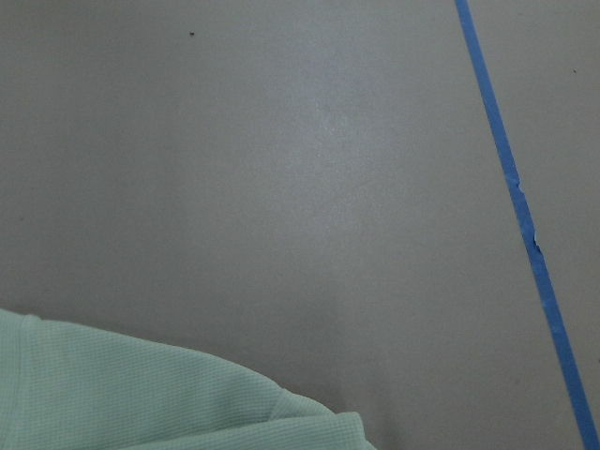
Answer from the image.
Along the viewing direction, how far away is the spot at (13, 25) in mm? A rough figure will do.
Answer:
319
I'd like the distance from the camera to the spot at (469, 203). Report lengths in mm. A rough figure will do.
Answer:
295
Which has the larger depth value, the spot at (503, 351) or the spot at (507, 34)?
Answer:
spot at (507, 34)
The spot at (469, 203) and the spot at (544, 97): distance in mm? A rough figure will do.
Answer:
112
